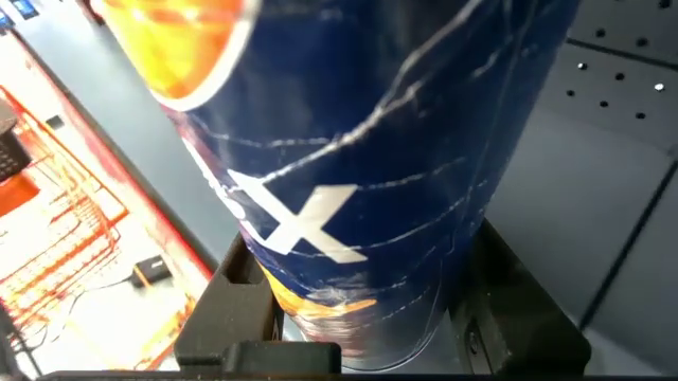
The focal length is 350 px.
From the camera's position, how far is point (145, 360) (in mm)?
1124

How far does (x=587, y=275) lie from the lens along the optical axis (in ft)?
0.73

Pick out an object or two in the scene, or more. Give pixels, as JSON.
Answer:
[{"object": "can", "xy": [371, 158]}]

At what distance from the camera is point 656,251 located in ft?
0.74

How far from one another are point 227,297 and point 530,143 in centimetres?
29.7

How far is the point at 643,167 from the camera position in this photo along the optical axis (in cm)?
26.9

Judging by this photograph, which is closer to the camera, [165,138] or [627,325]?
[627,325]

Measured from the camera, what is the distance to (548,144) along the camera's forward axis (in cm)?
29.7

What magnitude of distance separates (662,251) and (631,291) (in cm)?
4.0

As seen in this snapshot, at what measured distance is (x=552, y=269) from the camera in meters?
0.23

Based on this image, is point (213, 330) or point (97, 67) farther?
point (97, 67)

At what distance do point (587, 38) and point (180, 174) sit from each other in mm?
369

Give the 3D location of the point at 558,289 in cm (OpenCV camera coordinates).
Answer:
(13.8, 6.3, 21.9)

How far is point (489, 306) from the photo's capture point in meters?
0.08

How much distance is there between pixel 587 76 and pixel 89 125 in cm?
53.4

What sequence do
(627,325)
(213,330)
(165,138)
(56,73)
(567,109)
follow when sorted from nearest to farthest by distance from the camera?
(213,330) < (627,325) < (567,109) < (165,138) < (56,73)

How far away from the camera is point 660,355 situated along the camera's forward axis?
0.19 metres

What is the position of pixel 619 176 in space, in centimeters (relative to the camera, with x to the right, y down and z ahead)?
(21.5, -1.1, 26.8)
